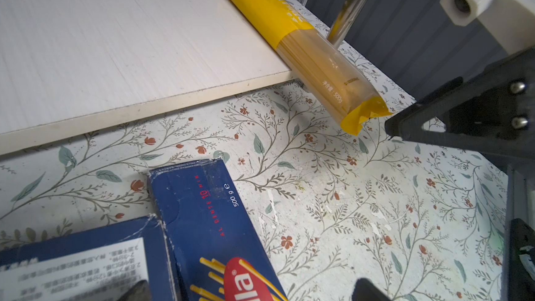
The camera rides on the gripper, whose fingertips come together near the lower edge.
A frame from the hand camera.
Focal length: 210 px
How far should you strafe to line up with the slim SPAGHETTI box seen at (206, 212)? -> 1.4 inches to the left
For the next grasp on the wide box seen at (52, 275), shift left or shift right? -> left
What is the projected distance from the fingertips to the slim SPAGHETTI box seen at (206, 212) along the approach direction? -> 2.9 inches
